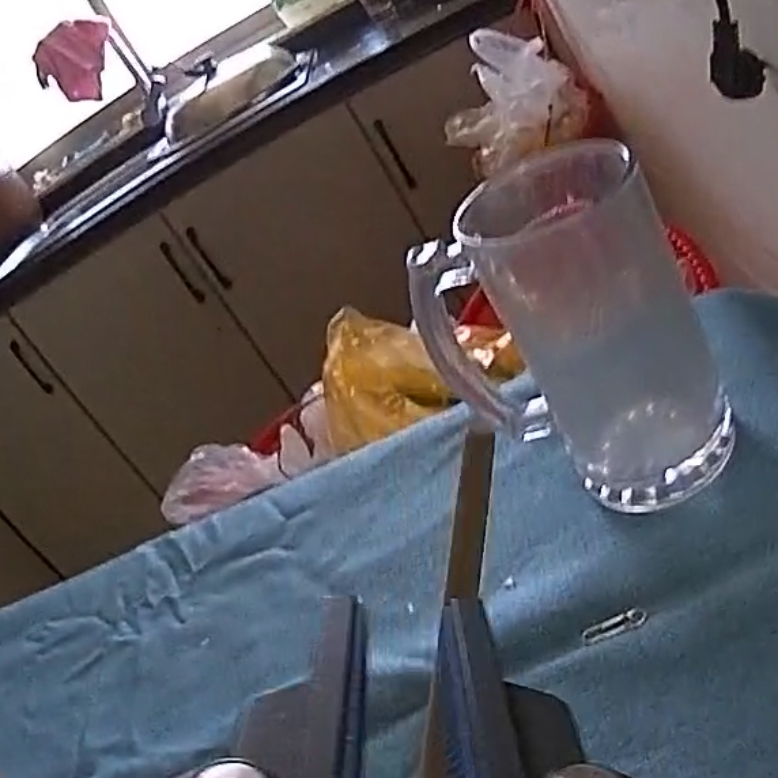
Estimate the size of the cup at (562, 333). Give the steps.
Real size ≈ 16.6 cm
Opposite edges: (499, 175), (633, 511)
Size in the image = √((633 - 499)² + (511 - 175)²) = 362 px
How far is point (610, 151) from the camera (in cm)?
32.1
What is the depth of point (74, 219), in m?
1.542
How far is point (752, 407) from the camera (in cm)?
38.0
